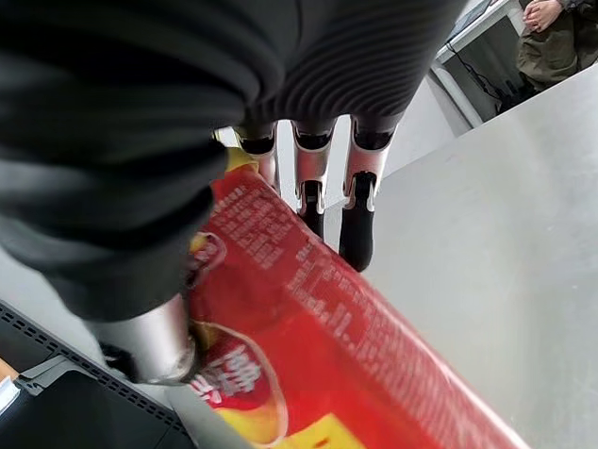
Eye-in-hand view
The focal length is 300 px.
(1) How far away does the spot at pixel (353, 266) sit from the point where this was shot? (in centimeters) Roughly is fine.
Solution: 15 centimeters
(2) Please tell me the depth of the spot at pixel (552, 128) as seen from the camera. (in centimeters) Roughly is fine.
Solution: 35 centimeters
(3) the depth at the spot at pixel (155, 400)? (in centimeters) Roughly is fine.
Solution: 59 centimeters
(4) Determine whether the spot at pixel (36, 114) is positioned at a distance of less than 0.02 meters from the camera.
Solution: no
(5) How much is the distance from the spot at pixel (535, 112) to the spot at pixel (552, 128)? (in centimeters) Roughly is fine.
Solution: 6 centimeters
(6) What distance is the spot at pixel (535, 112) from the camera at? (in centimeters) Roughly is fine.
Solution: 40 centimeters
